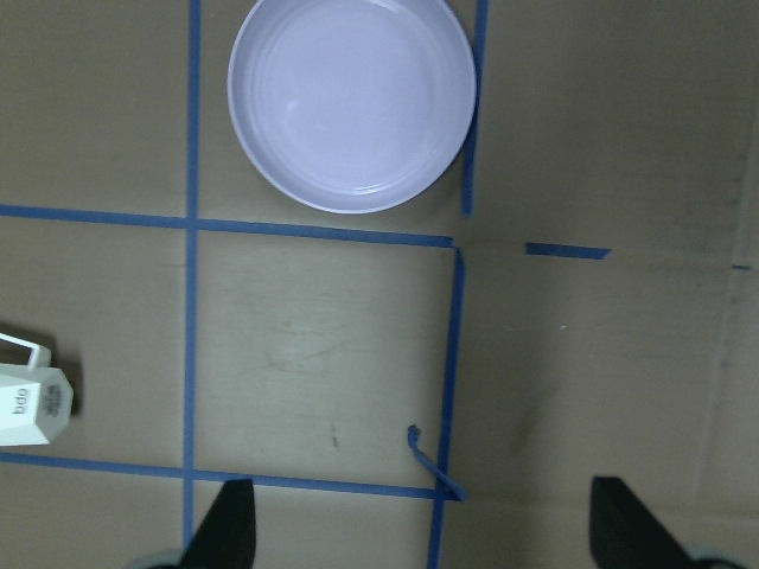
The cup within 190mm of the fingers' ends? Format: JSON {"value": false}
